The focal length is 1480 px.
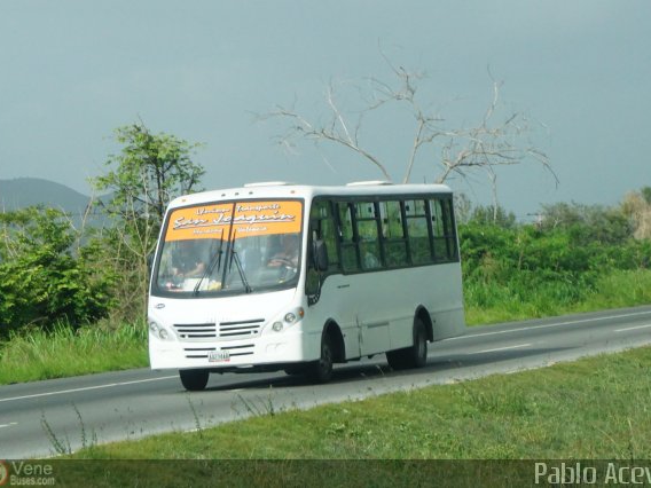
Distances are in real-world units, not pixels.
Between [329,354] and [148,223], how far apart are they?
1421 centimetres

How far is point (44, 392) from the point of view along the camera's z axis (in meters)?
21.2

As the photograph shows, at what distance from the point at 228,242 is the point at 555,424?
19.3 feet

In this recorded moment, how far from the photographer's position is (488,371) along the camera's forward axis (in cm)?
2079

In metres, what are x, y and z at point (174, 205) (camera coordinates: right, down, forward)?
(-2.08, -0.53, 20.51)

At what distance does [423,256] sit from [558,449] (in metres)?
9.44

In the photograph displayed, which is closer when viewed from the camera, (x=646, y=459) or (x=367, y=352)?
(x=646, y=459)

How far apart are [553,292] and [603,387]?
78.0ft

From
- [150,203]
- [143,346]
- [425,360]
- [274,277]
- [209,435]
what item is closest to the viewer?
[209,435]

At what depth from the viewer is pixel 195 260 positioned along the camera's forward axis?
19.7 m

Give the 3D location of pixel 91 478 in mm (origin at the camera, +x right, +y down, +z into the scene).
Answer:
(-1679, 1679, 10635)

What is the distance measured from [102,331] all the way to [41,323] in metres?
1.77

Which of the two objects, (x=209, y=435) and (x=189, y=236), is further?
(x=189, y=236)

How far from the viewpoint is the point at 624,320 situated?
114ft

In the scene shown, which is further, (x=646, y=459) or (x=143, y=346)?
(x=143, y=346)

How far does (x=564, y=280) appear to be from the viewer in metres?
43.6

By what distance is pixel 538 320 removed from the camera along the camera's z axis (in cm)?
3760

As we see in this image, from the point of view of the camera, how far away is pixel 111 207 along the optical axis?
3562cm

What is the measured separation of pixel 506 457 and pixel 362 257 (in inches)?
340

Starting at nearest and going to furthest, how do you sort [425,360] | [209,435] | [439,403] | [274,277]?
[209,435] → [439,403] → [274,277] → [425,360]

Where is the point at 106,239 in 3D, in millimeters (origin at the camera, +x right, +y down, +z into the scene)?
(-5006, -91, 33865)

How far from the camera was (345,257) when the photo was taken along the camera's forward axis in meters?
21.0

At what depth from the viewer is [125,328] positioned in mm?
28634
